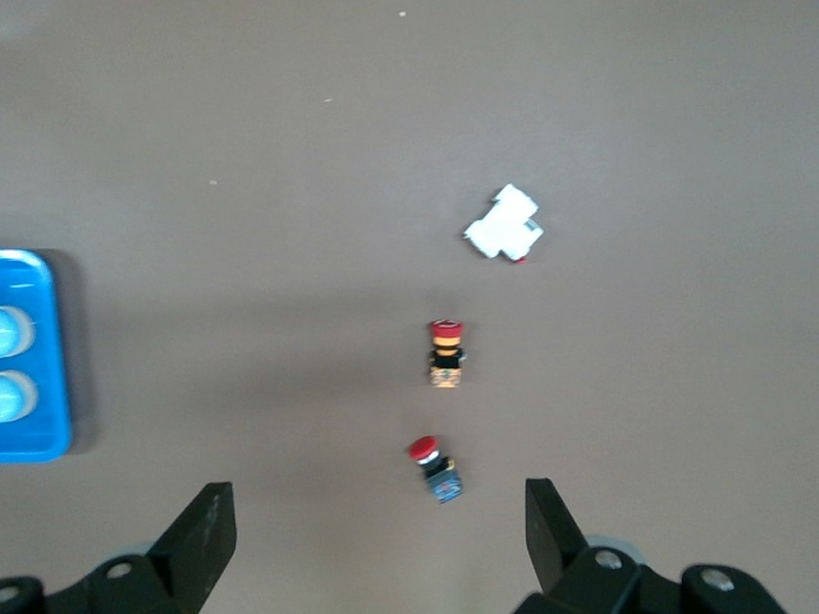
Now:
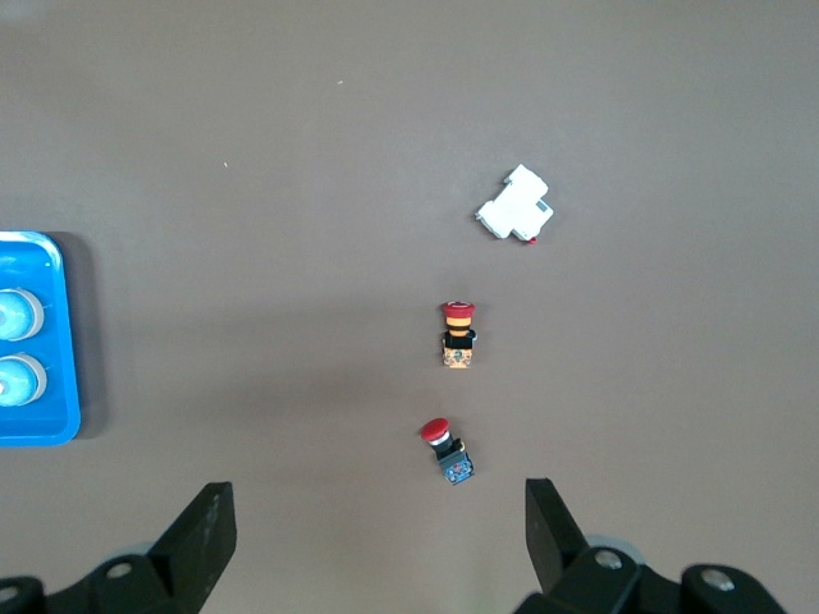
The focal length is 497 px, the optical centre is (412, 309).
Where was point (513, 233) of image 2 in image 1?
[502, 252]
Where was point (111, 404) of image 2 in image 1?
[101, 420]
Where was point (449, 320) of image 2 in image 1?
[437, 339]
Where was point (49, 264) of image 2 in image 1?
[37, 281]
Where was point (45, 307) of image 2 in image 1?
[34, 323]
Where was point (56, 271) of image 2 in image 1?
[45, 288]
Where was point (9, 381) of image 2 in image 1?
[0, 398]
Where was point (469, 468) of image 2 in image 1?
[457, 487]
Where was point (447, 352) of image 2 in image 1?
[434, 371]
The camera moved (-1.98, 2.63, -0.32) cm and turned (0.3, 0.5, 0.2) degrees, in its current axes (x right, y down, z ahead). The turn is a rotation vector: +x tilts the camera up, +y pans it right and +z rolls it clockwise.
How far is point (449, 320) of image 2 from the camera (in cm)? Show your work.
Match in image 1: (437, 339)
Lens distortion: small
Corrected for the turn = (437, 339) rotated by (-0.3, -0.5, -0.2) degrees = (433, 342)
Parallax in y = 342 - 320 = 22 px
Pixels from centre = 342 - 309 = 33 px
Depth = (focal length · move down - pixels from centre · move ahead) / parallax = (497 · 2.63 - 33 · (-0.32)) / 22 = (1307.11 - (-10.56)) / 22 = 1317.67 / 22 = 59.9 cm
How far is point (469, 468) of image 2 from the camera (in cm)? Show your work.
Match in image 1: (457, 487)
Lens distortion: small
Corrected for the turn = (457, 487) rotated by (-0.3, -0.5, -0.2) degrees = (453, 490)
Parallax in y = 490 - 468 = 22 px
Pixels from centre = 490 - 309 = 181 px
Depth = (focal length · move down - pixels from centre · move ahead) / parallax = (497 · 2.63 - 181 · (-0.32)) / 22 = (1307.11 - (-57.92)) / 22 = 1365.03 / 22 = 62.0 cm
